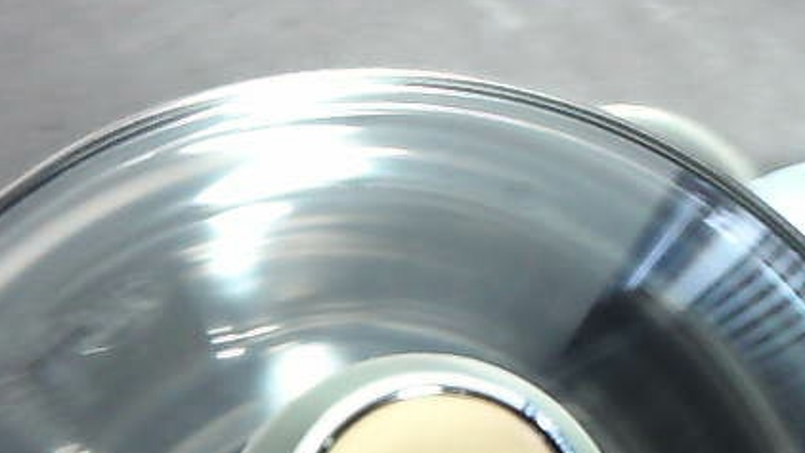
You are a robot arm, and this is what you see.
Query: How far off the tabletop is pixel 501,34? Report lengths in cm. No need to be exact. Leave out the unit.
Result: 0
